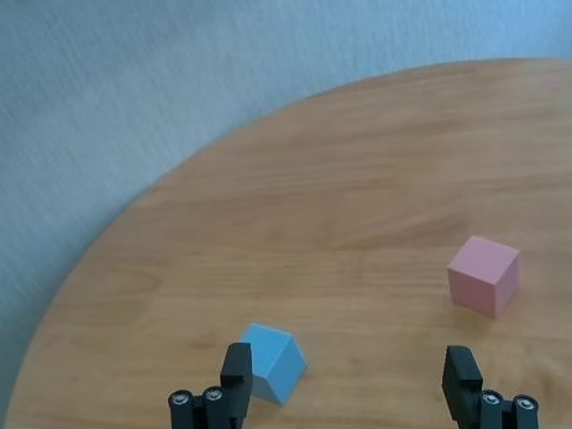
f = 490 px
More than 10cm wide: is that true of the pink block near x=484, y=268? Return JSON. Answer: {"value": false}
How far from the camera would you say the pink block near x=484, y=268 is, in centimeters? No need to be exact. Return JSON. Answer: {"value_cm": 27}
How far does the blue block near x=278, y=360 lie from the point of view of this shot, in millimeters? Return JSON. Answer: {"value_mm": 267}
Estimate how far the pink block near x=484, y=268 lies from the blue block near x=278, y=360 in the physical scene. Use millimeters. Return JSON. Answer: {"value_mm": 127}
